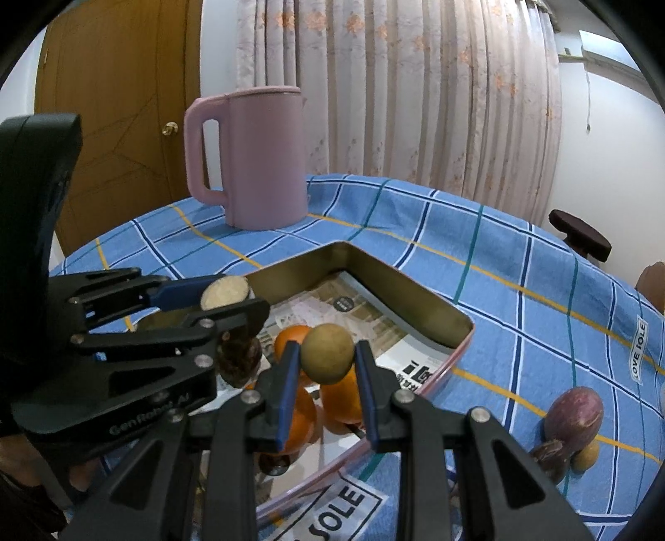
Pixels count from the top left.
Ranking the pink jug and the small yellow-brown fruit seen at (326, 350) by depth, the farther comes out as the pink jug.
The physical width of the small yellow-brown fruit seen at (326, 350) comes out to 2.4 centimetres.
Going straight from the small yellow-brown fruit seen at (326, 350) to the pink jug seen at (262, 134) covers 30.4 centimetres.
